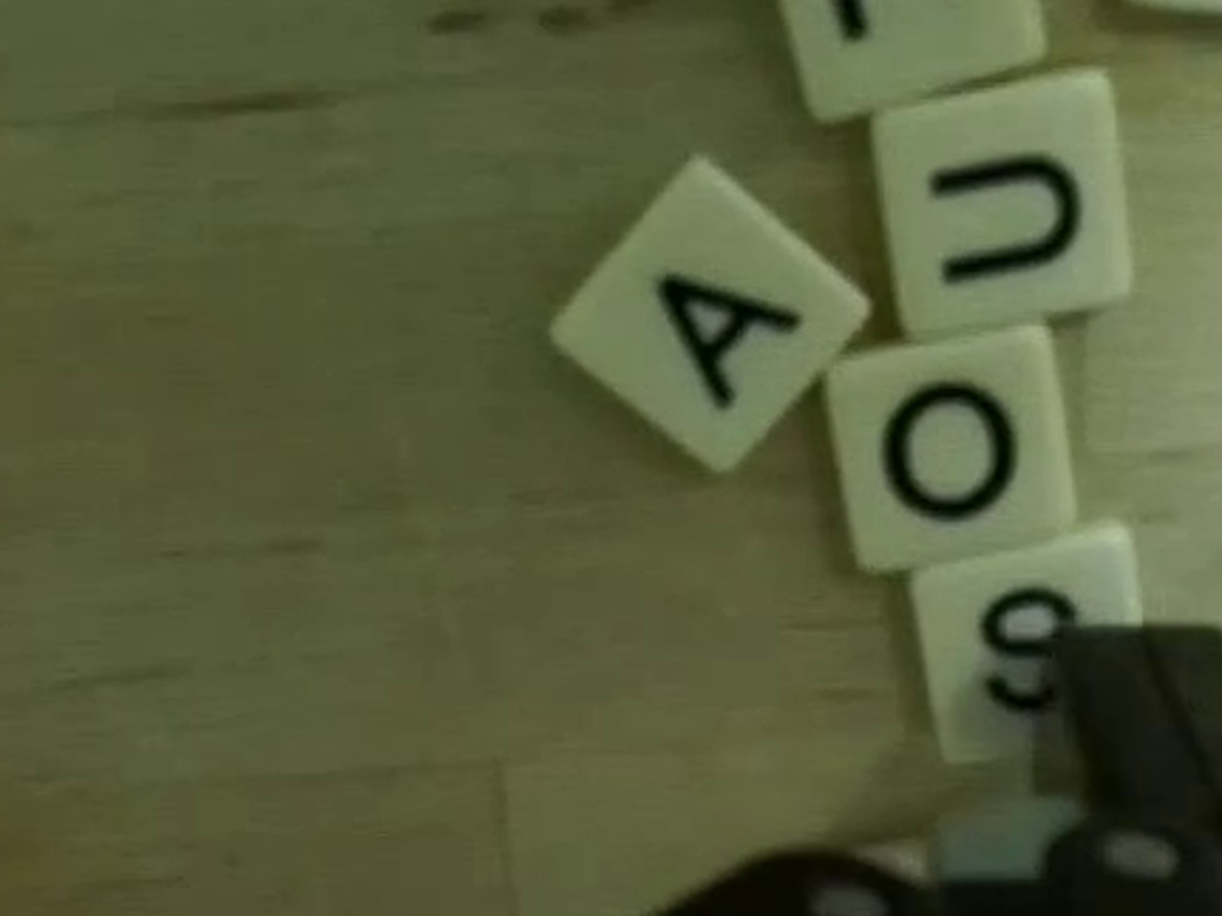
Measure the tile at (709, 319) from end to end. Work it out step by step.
Actual size ≈ 1.9 cm
Edges: (633, 407), (788, 229)
Apparent size = √((788 − 633)² + (407 − 229)²) = 236 px
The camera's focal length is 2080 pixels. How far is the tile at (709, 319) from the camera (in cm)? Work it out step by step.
Depth = focal length × actual size ÷ apparent size = 2080 × 1.9 ÷ 236 = 16.7 cm
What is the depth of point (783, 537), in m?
0.17
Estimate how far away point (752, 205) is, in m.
0.16
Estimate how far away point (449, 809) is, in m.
0.18
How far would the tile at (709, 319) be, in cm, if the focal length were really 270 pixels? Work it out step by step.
Depth = focal length × actual size ÷ apparent size = 270 × 1.9 ÷ 236 = 2.2 cm
